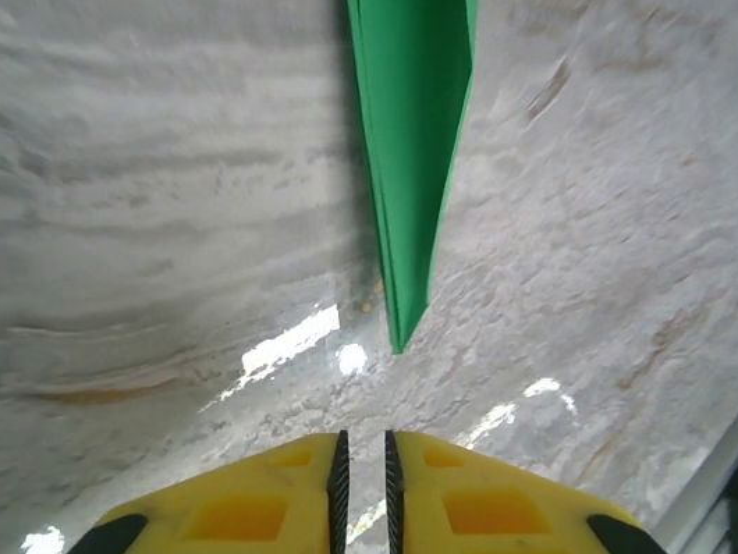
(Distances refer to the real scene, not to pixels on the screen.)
As the crow flies, the spot at pixel <529, 20> to the spot at pixel <696, 350> is 17 cm.
The camera is separated from the spot at pixel <542, 397> by 18 cm.
The scene depth at the spot at pixel <696, 350> is 24 cm.
In this image, the depth of the spot at pixel <116, 132> is roughly 9 cm.
Looking through the camera, the spot at pixel <330, 231> is about 12 cm away.
The photo places the spot at pixel <529, 20> at a depth of 15 cm.
Of the spot at pixel <160, 447> and the spot at pixel <263, 471>, the lower depth value goes to the spot at pixel <263, 471>.
Straight-line distance, the spot at pixel <263, 471> to the spot at pixel <116, 132>: 6 cm.
